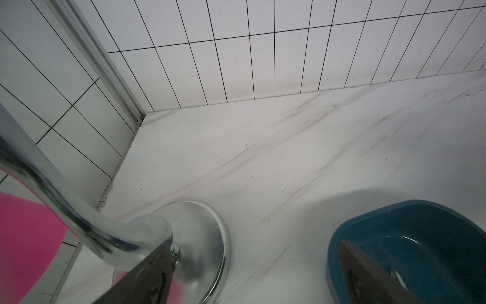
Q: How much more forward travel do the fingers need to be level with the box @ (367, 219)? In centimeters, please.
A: 8.1 centimeters.
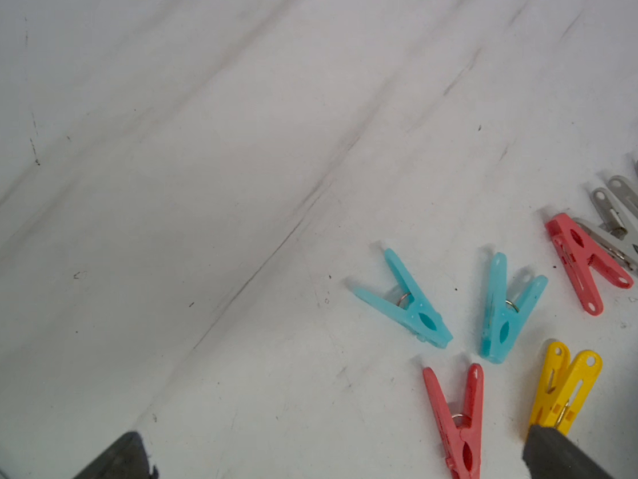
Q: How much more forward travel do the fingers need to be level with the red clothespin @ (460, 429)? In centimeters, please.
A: 6.7 centimeters.
